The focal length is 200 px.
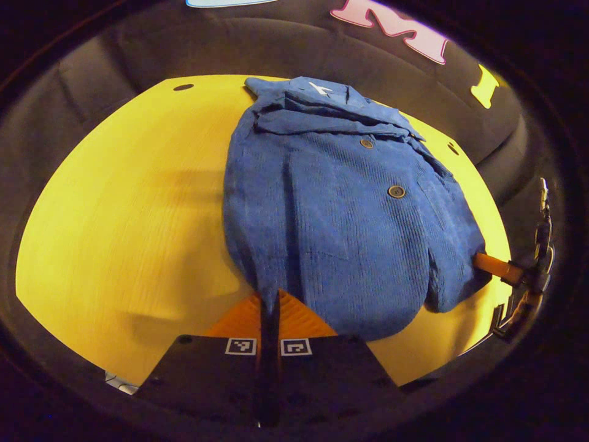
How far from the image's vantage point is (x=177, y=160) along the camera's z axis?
20.3 cm

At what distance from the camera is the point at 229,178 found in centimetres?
19.2

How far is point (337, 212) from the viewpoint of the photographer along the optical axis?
193mm

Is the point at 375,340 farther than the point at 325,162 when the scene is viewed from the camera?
No

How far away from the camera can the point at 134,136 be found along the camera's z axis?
0.217 metres

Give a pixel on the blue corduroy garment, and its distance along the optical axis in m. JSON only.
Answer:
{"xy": [343, 215], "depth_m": 0.193}

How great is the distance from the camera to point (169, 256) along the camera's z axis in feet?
0.474

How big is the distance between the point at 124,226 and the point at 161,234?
52 mm

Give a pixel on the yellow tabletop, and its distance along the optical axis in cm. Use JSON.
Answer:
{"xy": [123, 215], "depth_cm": 15.3}

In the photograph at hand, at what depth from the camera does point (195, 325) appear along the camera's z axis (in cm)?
12.0

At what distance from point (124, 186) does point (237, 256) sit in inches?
7.09

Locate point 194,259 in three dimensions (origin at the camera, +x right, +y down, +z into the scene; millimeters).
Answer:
(-84, 37, 149)

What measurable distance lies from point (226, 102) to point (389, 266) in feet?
1.313

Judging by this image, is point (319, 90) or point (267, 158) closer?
point (267, 158)

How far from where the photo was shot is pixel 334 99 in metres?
0.378

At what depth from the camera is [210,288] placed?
0.139 m

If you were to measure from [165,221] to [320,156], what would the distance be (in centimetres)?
20.1

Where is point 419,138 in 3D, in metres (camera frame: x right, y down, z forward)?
(0.295, -0.212, 0.344)

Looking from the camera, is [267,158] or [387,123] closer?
[267,158]
